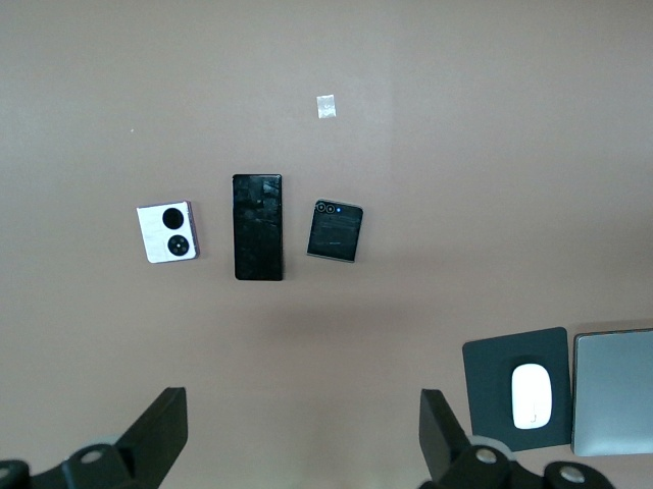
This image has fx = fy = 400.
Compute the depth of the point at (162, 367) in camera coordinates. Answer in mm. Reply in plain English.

The point at (162, 367) has a depth from the camera of 632 mm.

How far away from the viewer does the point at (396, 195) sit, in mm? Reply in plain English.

The distance between the lens and the point at (396, 195) is 573 mm.

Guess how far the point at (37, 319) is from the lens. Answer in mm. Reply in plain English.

The camera sees the point at (37, 319) at a depth of 621 mm.

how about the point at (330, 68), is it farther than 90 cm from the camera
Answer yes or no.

no

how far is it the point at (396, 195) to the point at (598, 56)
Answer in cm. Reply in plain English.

The point at (396, 195) and the point at (598, 56) sit about 32.6 cm from each other.

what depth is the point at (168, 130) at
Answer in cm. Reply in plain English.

The depth of the point at (168, 130) is 56.3 cm.

